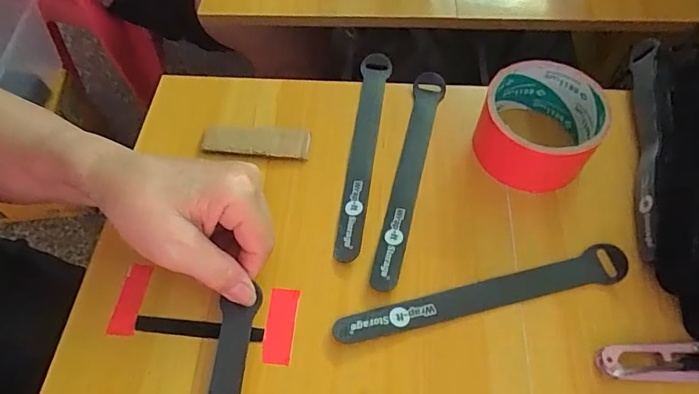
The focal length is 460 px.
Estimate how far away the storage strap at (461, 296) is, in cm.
30.0
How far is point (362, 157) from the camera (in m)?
0.358
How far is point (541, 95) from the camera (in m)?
0.319
